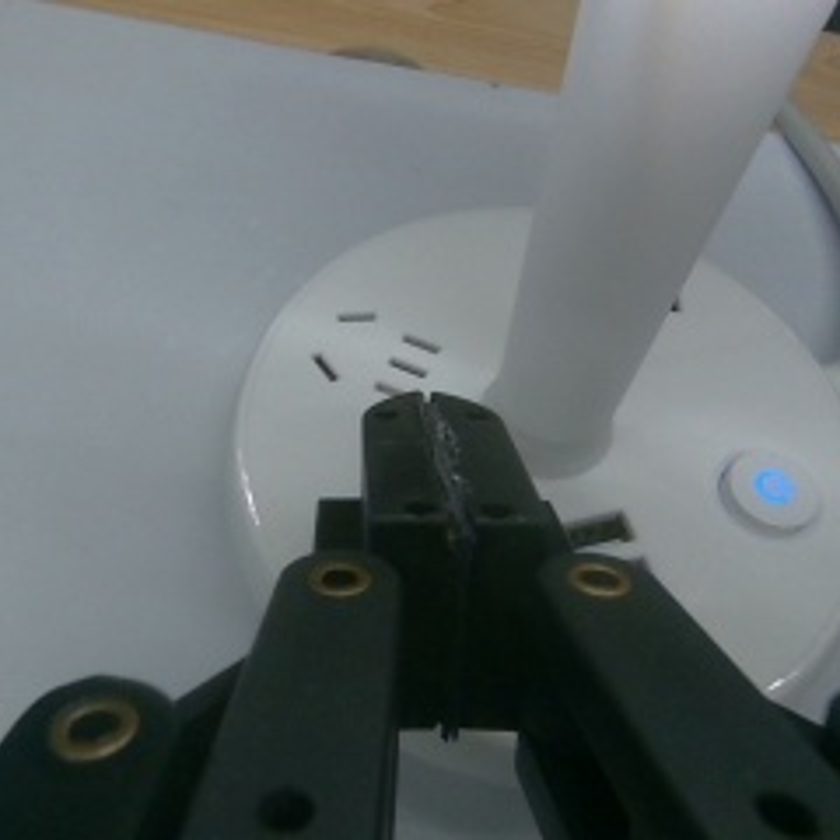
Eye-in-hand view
- i wonder if the round button is wider than 4 cm
Write 1 for yes and 0 for no.
- 0
- Find the distance between the round button and the camera. In centimetres, please.
- roughly 13.4 cm
